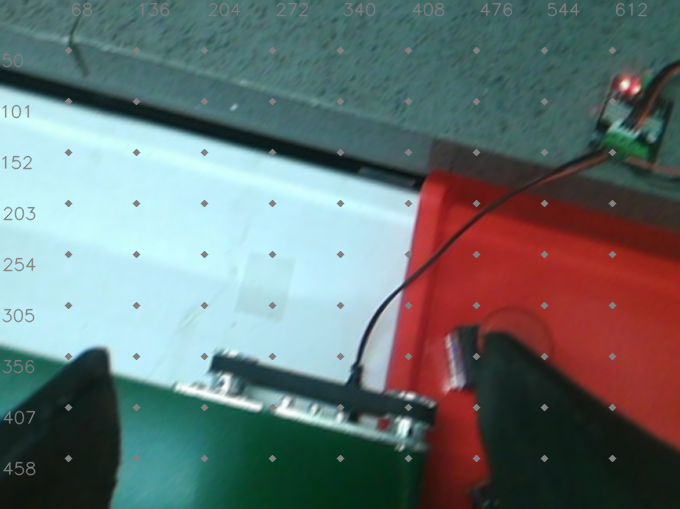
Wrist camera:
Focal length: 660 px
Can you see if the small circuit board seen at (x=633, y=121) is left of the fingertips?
No
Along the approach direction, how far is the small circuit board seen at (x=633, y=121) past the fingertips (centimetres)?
Approx. 24.6 centimetres.
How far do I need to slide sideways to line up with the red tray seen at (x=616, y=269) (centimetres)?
I'd say 20.6 centimetres to the right.
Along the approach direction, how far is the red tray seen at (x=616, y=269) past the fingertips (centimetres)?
Still 29.4 centimetres.
